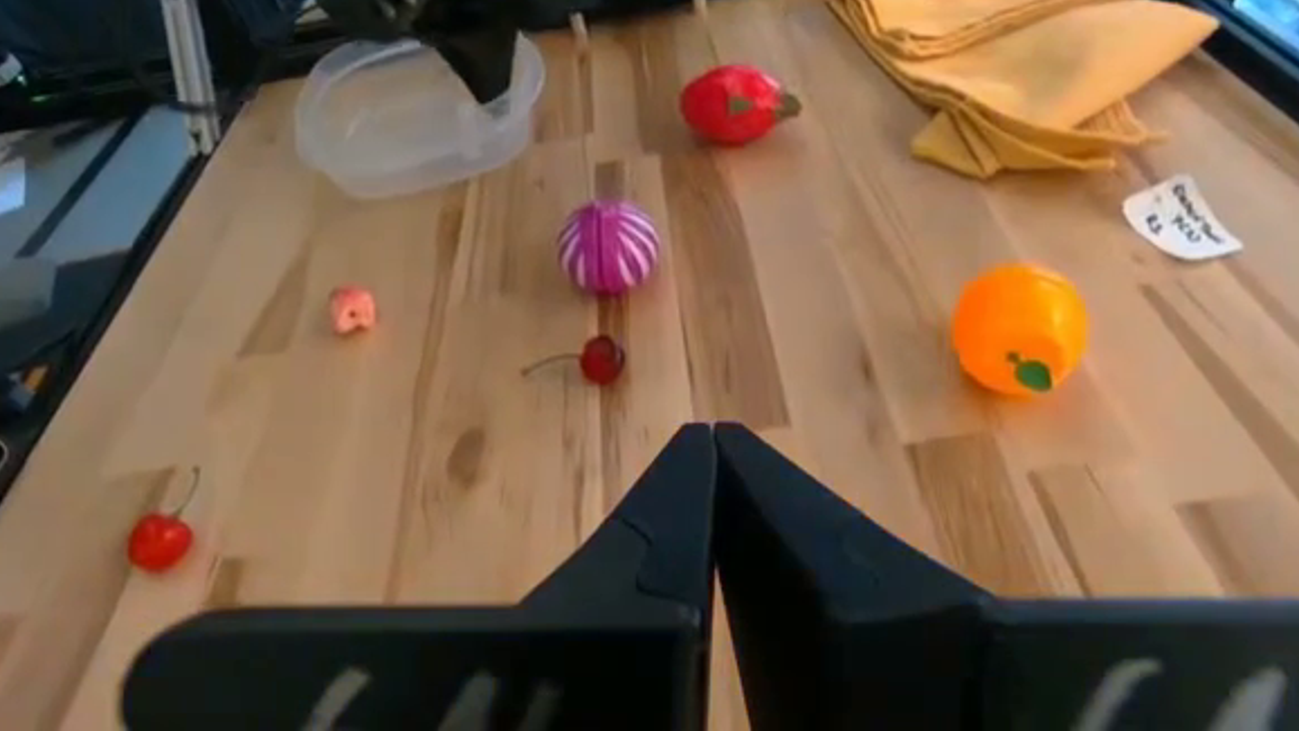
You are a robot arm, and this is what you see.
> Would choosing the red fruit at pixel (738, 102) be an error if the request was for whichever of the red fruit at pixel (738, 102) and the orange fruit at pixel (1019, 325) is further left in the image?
No.
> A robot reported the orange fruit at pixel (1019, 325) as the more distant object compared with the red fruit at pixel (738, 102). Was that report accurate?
No.
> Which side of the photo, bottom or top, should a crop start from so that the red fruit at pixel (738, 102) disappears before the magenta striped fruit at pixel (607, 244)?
Top.
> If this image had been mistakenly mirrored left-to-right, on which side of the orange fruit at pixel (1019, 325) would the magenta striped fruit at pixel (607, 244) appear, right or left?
Right.
